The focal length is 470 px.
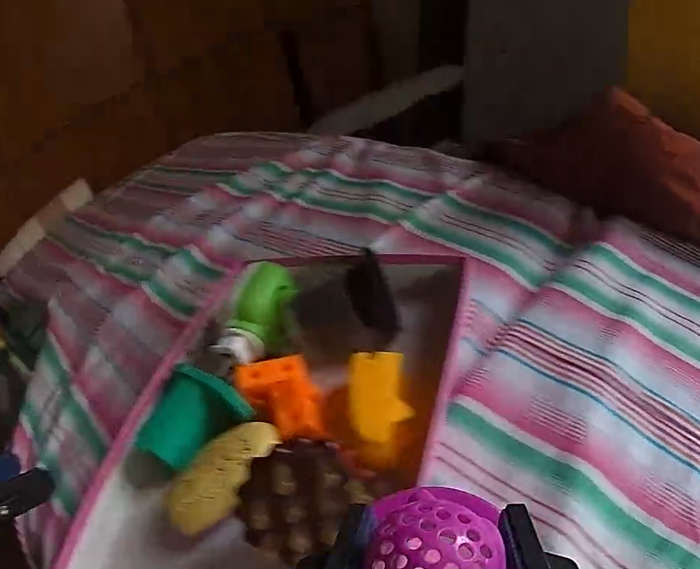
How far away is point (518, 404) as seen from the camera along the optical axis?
0.23 metres

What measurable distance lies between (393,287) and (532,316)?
3.83 inches

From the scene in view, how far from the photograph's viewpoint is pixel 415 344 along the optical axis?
0.28 metres

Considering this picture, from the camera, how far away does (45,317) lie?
48.0 cm

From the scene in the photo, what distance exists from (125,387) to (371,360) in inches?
8.42

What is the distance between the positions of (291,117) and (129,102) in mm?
481

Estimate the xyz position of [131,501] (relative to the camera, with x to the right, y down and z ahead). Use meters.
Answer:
(-0.140, 0.122, 0.243)

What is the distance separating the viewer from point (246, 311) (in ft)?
0.93

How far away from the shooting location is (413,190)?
0.45 metres

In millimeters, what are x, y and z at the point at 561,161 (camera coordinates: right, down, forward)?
(180, -117, 376)

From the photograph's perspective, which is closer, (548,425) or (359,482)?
(359,482)

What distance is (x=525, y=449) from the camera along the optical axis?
0.21 metres

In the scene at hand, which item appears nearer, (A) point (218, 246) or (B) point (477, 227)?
(B) point (477, 227)

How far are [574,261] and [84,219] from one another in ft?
2.61

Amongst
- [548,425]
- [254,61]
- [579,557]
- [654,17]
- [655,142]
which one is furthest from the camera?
[254,61]

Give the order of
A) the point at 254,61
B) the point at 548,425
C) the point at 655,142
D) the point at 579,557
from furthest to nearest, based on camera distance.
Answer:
the point at 254,61 > the point at 655,142 > the point at 548,425 > the point at 579,557

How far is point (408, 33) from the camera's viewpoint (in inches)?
51.37

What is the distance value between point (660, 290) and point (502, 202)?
16.7 centimetres

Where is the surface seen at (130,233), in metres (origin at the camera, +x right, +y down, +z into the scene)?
(-0.300, -0.083, 0.591)

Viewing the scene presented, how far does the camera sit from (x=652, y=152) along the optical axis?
30.8cm

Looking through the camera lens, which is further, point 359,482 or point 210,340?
point 210,340

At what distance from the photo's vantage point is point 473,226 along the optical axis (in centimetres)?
38.2

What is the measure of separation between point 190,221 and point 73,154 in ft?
1.83
